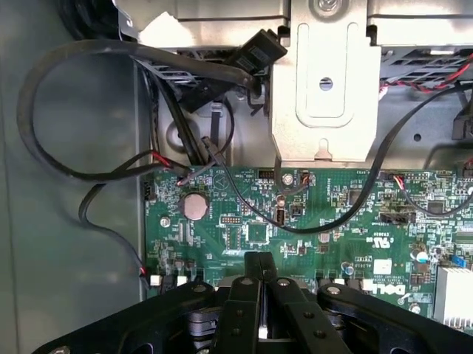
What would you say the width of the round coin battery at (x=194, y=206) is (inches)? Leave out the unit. 0.9
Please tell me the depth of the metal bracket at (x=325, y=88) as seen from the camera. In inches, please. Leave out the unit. 5.2
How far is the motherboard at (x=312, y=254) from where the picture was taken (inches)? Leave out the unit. 8.8
